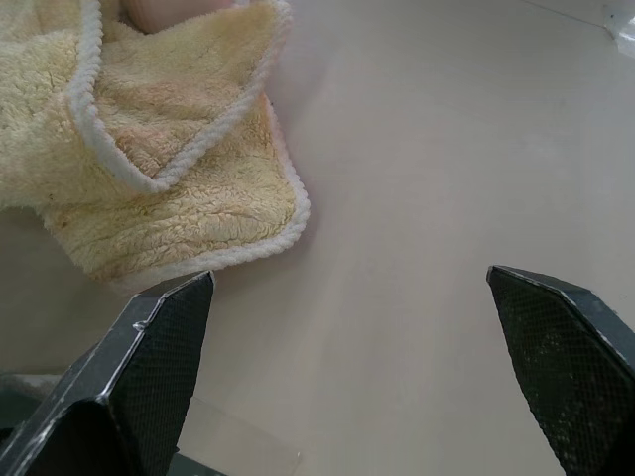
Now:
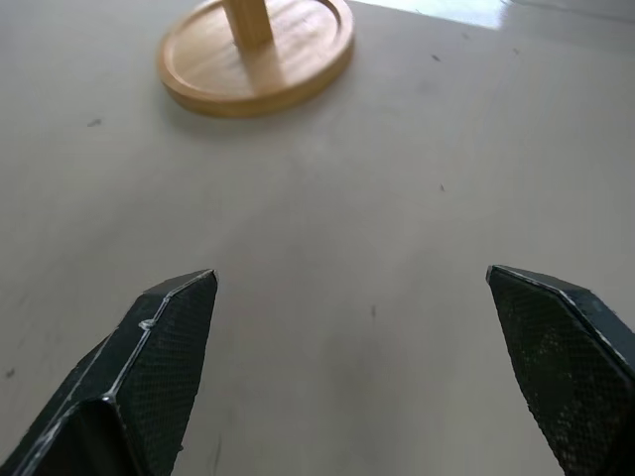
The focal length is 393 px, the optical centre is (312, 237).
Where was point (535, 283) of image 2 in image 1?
on the gripper
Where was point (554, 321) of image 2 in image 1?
on the gripper
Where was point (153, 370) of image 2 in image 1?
on the gripper
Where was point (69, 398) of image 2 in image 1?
on the gripper
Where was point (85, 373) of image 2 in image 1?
on the gripper
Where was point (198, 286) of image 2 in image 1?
on the gripper
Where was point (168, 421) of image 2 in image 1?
on the gripper
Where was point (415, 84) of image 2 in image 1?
out of view
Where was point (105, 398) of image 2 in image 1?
on the gripper
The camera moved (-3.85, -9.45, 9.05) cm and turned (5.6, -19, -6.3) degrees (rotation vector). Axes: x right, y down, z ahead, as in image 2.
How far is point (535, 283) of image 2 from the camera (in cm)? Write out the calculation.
In image 1: it moves with the camera, so can't triangulate
Estimated depth: about 8.1 cm
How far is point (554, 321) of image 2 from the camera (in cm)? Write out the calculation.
In image 1: it moves with the camera, so can't triangulate
Estimated depth: about 7.4 cm
